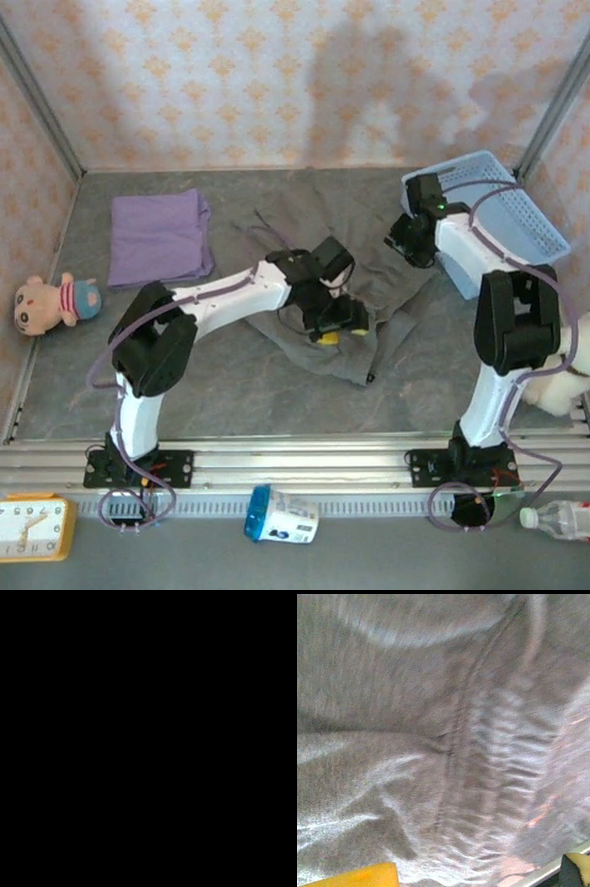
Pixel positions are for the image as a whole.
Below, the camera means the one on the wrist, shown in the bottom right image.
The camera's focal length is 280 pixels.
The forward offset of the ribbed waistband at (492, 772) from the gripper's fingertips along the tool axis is 9.7 cm.
